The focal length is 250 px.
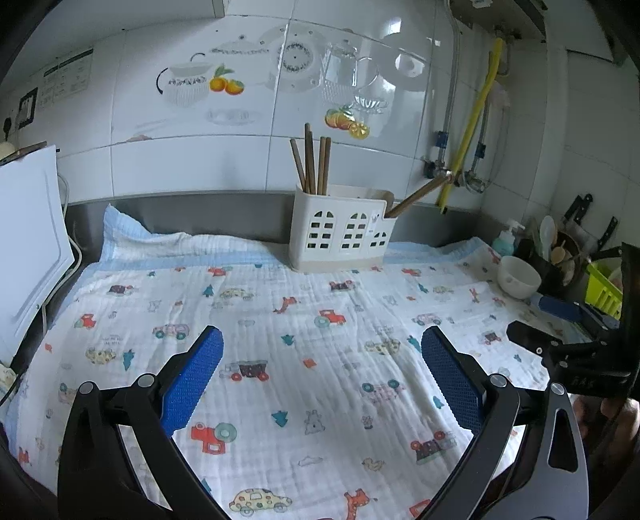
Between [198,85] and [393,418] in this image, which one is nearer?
[393,418]

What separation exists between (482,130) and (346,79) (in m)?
0.39

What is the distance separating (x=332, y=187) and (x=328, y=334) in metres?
0.25

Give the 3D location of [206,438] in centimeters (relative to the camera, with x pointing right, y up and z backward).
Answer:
(-10.5, -16.4, -16.1)

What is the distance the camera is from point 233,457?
15.3 cm

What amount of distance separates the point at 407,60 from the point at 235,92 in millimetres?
369

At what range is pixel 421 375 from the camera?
262 mm

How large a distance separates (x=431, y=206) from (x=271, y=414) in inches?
22.54

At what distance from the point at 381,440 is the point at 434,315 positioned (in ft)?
0.79

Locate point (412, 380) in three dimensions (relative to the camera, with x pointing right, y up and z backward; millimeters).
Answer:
(108, -146, -255)

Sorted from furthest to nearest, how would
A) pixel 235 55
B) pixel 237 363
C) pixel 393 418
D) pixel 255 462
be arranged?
pixel 235 55 → pixel 237 363 → pixel 393 418 → pixel 255 462

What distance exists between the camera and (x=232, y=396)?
0.687ft

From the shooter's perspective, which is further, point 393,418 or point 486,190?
point 486,190

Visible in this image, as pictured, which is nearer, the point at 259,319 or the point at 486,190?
the point at 259,319

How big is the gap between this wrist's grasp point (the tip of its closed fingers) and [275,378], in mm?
154

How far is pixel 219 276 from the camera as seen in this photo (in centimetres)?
37.8

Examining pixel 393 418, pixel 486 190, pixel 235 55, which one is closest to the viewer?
pixel 393 418

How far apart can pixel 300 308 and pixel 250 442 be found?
0.20 meters

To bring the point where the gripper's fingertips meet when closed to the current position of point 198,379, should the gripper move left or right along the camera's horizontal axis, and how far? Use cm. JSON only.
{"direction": "left", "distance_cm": 4.9}

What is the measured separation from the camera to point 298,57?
0.34 metres

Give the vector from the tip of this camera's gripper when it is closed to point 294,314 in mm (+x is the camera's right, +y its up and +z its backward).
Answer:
(-38, -42, -202)

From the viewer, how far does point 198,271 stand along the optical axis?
1.254ft

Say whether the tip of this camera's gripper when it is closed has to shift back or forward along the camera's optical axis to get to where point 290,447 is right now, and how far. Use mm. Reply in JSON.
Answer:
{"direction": "forward", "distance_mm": 43}

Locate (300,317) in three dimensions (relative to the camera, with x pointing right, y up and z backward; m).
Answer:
(-0.030, -0.081, -0.329)

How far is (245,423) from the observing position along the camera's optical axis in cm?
18.7

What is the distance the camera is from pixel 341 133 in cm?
44.3

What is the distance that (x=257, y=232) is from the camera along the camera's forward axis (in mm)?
471
